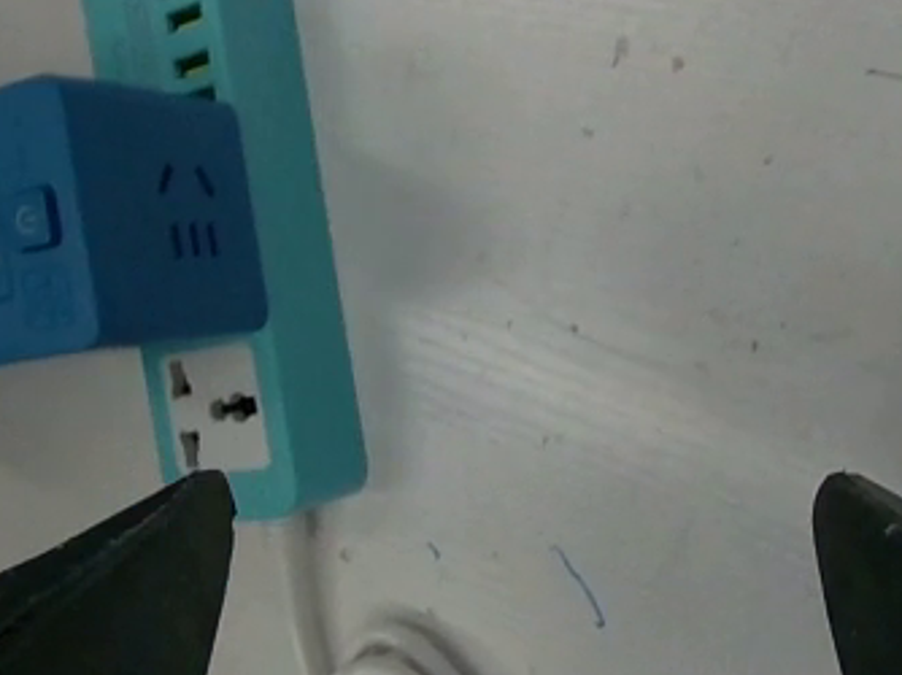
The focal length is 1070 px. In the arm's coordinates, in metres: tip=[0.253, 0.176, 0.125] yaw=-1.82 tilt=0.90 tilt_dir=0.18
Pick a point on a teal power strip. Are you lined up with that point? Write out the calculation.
Teal power strip: pixel (190, 4)
Spot straight below the gripper: (754, 412)
Error right in the picture ≈ -0.139 m
Error up in the picture ≈ 0.103 m
Picture right, in the arm's axes = (cos(yaw), sin(yaw)) = (cos(-1.82), sin(-1.82)) = (-0.247, -0.969)
Picture up, in the arm's axes = (-sin(yaw), cos(yaw)) = (0.969, -0.247)
Move = error right × picture right + error up × picture up = -0.139 × (-0.247, -0.969) + 0.103 × (0.969, -0.247) = (0.134, 0.109) m
Goal = tip + move = (0.253, 0.176) + (0.134, 0.109) = (0.387, 0.285) m
Distance to move = √(0.134² + 0.109²) = 0.173 m
Lined up (within 0.02 m)? 0.173 ≥ 0.02, so no
